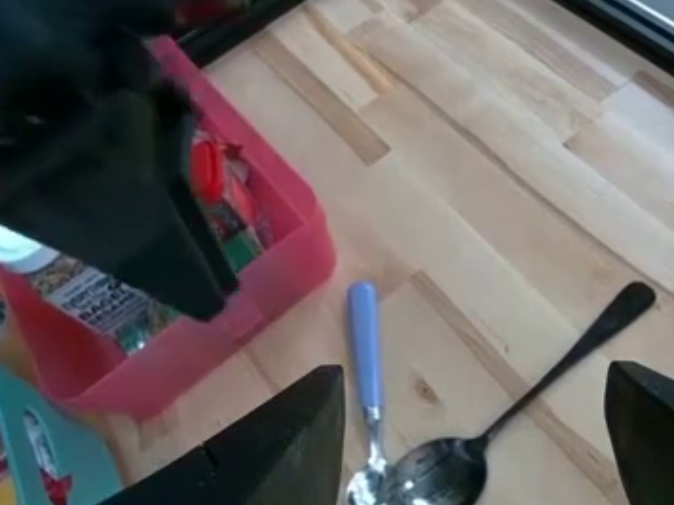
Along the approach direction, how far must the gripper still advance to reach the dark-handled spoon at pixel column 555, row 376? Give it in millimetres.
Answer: 223
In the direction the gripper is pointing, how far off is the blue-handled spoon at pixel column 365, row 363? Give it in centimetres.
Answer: 24.3
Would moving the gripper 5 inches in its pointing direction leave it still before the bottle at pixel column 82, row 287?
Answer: yep
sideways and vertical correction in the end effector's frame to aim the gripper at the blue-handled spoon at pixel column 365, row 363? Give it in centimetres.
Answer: 5.0 to the left / 11.6 down
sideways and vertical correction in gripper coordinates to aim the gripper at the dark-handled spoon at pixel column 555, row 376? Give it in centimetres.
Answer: 6.1 to the right / 11.5 down
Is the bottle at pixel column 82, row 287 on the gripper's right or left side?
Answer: left
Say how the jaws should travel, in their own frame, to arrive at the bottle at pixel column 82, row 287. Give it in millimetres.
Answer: 218 to the left / 70 down / 250 forward
